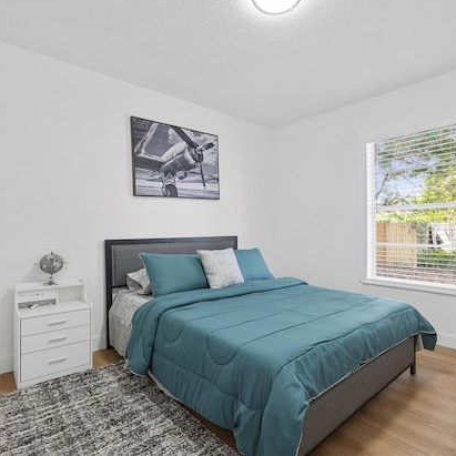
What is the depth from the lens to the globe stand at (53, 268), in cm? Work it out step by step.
Edges: (51, 251), (51, 285)
Physical size across the line of sight ≈ 27.8 cm
Apparent size = 285 - 251 = 34 px
Focal length ≈ 330 px
Distance from the camera = focal length * physical size / apparent size = 330 * 27.8 / 34 = 269.8 cm
